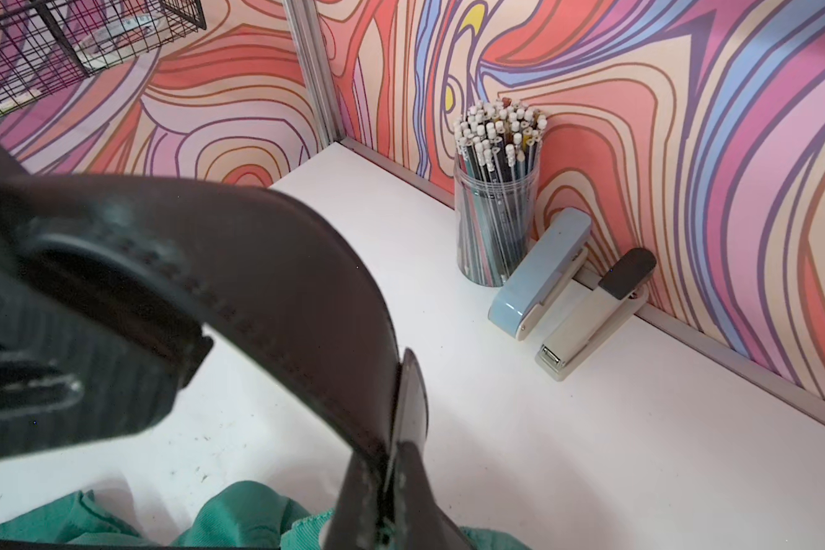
What is the depth gap between the gripper fingertips and the blue stapler, along the approach direction only? I need it in metres. Format: JSON Answer: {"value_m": 0.301}
Estimate the left/right move needed to align the gripper with the pencil cup. I need it in metres. Format: JSON Use signs: + is right. Answer: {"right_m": 0.099}
Determine the left-right offset of the blue stapler from the fingertips. I need it in metres. Format: JSON Use signs: + is right. Answer: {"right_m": 0.141}
how far do I still have to push forward to be even with the pencil cup
I need it in metres. Format: JSON Answer: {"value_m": 0.325}
